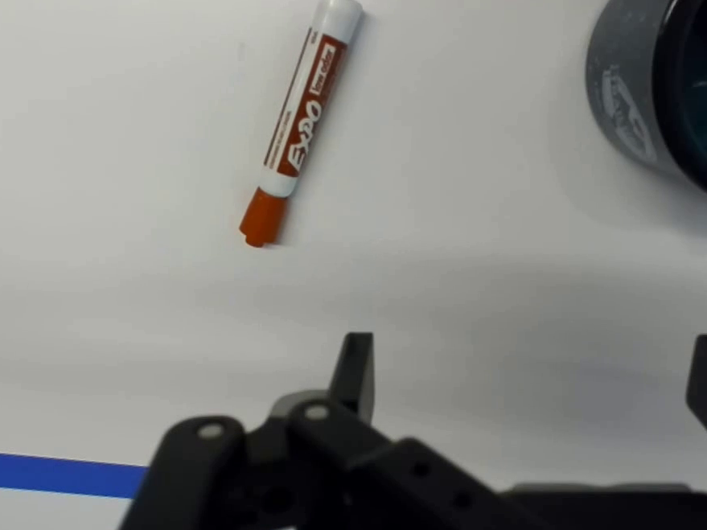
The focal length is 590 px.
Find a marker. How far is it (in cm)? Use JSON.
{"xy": [298, 118], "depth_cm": 26.9}
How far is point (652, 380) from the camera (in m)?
0.34
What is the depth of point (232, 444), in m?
0.10
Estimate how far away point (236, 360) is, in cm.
32.2
